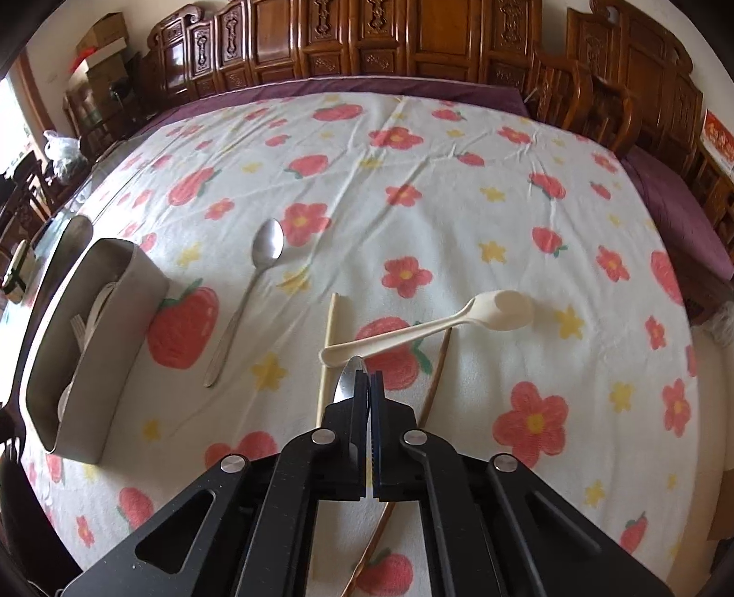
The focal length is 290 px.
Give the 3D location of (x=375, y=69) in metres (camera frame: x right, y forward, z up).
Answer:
(0.033, 0.840, 0.873)

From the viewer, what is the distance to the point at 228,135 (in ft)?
1.28

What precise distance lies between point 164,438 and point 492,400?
0.745 feet

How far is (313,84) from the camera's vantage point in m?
0.82

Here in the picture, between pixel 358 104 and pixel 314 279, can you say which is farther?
pixel 358 104

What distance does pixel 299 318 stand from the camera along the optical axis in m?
0.20

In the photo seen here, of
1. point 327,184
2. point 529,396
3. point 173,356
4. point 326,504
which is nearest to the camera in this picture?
point 326,504

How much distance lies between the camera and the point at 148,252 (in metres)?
0.26

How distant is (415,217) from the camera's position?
0.24m

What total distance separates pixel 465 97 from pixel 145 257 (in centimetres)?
88.1

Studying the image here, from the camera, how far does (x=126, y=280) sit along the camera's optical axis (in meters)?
0.17

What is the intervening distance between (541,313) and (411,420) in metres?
0.15

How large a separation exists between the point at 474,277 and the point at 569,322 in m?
0.08

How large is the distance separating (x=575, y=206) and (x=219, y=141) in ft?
1.71

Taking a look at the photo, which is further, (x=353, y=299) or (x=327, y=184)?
(x=327, y=184)

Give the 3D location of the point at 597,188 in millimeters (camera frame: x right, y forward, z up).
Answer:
(299, 266, 147)

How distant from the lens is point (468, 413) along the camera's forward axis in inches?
6.06

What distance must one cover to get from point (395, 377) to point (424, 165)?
22.7 cm

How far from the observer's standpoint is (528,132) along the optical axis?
0.34 m

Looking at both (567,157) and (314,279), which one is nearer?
(314,279)

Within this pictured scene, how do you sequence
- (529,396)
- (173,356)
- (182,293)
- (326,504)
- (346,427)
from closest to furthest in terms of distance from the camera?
1. (346,427)
2. (326,504)
3. (529,396)
4. (173,356)
5. (182,293)

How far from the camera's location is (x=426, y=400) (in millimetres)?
161

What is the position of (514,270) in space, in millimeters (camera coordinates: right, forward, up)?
(115, 205, 23)
